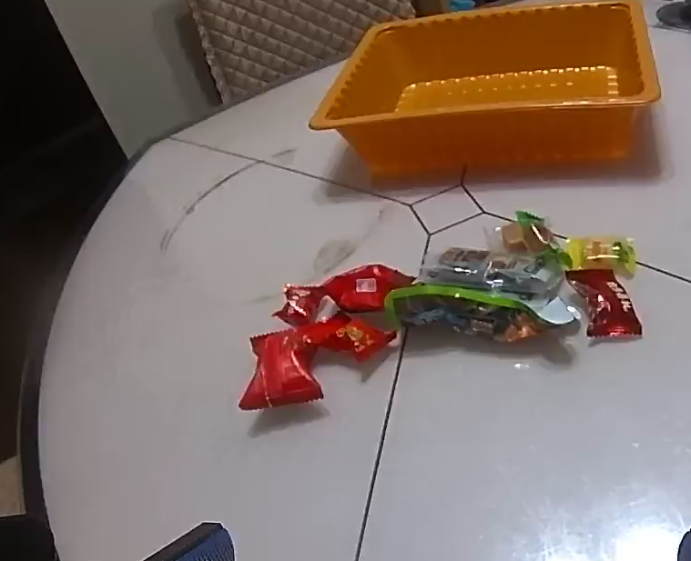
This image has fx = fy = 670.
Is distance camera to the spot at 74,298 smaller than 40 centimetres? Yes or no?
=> No
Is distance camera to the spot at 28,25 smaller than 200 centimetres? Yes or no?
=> No
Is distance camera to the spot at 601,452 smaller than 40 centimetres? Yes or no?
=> Yes
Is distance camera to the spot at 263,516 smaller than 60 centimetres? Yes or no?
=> Yes
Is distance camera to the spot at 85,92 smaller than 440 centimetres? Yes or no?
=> Yes
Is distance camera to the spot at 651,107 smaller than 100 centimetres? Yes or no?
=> Yes
